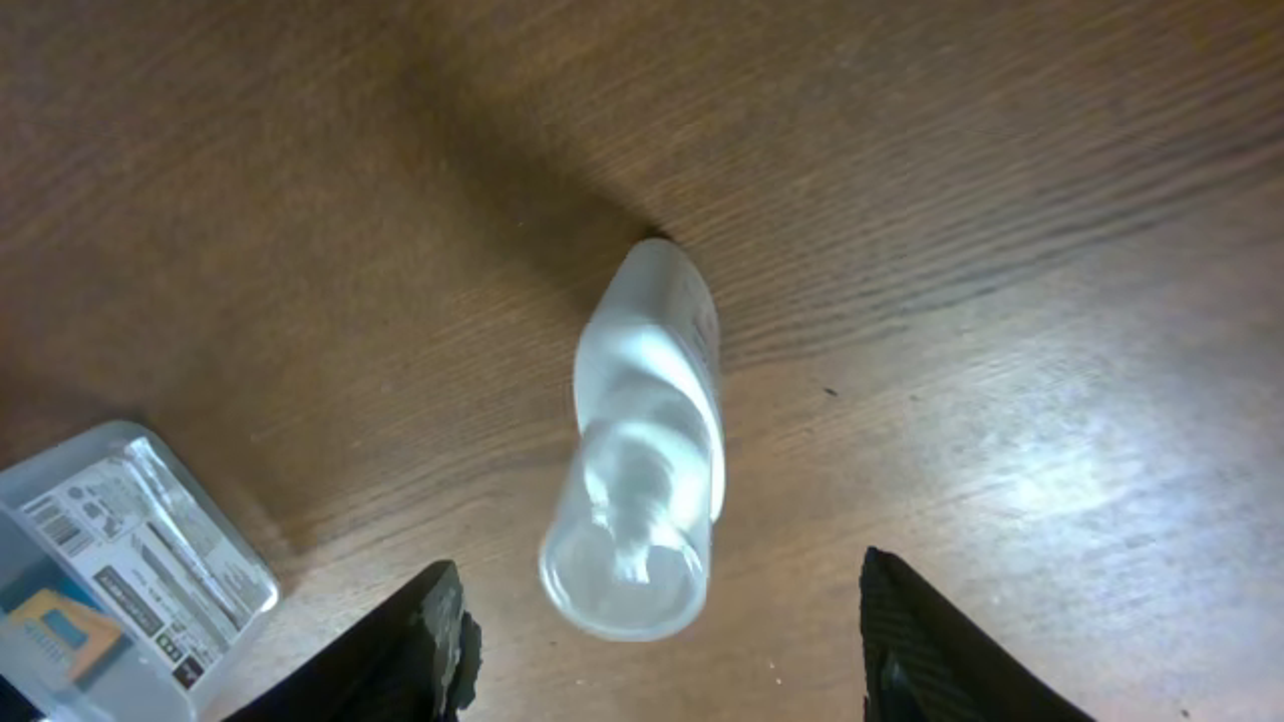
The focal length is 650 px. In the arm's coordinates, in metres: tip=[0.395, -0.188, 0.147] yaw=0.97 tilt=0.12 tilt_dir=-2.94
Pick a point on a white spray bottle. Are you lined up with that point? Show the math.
White spray bottle: at (643, 442)
Where the gripper would land: (646, 518)
Offset right in the image ≈ -0.002 m
Offset up in the image ≈ 0.005 m
Image right, in the arm's axes = (cos(yaw), sin(yaw)) = (cos(0.97), sin(0.97)) = (0.565, 0.825)
Image up, in the arm's axes = (-sin(yaw), cos(yaw)) = (-0.825, 0.565)
Move = offset right * image right + offset up * image up = -0.002 * (0.565, 0.825) + 0.005 * (-0.825, 0.565) = (-0.005, 0.001) m
Target = tip + move = (0.395, -0.188) + (-0.005, 0.001) = (0.390, -0.187) m
Distance to move = sqrt((-0.005)^2 + 0.001^2) = 0.005 m
Lined up (within 0.02 m)? 0.005 < 0.02, so yes
